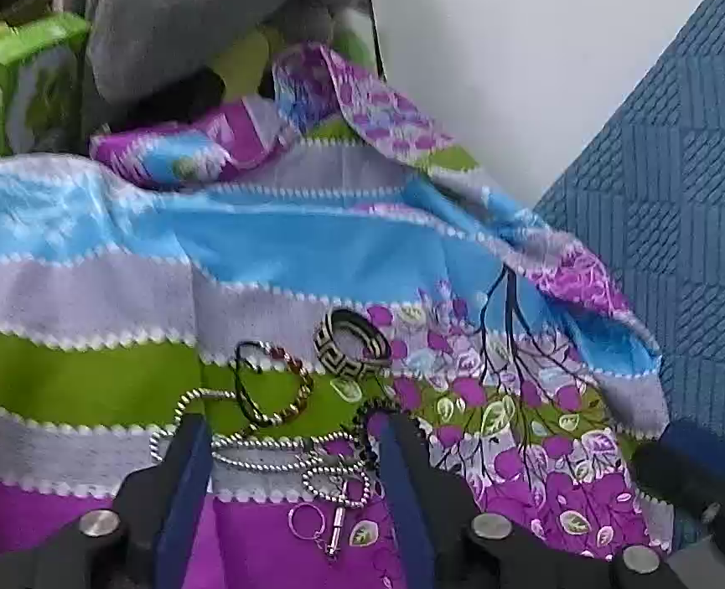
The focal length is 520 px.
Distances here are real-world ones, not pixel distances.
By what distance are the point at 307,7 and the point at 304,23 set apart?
0.02 m

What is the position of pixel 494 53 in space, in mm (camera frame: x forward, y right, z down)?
(588, 175, -302)

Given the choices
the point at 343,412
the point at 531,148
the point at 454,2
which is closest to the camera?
the point at 343,412

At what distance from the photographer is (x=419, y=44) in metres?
0.70

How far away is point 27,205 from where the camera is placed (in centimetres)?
27.6

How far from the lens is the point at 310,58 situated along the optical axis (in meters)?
0.55

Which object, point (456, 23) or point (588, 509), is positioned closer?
point (588, 509)

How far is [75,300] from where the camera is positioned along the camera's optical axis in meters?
0.25

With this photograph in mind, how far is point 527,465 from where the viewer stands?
335 mm

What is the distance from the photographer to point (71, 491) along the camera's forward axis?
193 mm

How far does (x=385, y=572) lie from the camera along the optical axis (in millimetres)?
240

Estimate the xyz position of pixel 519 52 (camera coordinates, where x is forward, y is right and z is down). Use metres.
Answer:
(0.560, 0.199, -0.292)

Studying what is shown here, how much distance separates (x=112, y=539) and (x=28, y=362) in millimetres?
196

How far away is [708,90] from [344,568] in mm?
433

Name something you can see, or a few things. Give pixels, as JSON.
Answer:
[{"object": "wide black-and-white patterned band", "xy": [351, 341]}, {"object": "long silver ball chain", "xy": [267, 457]}]

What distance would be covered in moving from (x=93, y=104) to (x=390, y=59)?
452mm

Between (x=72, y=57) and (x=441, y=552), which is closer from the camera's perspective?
(x=441, y=552)

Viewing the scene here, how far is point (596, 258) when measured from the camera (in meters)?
0.42
